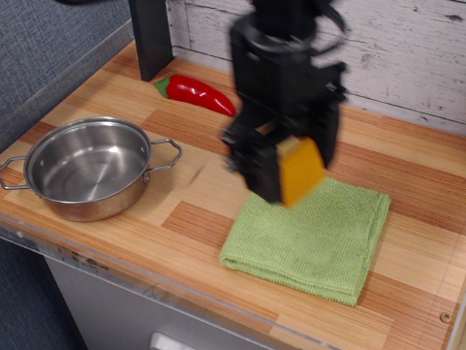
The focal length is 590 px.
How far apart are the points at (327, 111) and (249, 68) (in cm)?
6.1
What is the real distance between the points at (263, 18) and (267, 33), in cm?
0.9
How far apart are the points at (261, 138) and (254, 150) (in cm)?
0.9
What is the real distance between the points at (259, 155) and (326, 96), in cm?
6.8
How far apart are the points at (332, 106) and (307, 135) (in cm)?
3.6
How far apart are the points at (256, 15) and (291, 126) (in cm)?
7.6
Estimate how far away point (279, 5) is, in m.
0.315
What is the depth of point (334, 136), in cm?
39.8
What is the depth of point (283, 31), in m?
0.324
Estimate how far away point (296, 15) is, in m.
0.315
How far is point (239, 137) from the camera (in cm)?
34.0
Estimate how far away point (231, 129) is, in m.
0.341
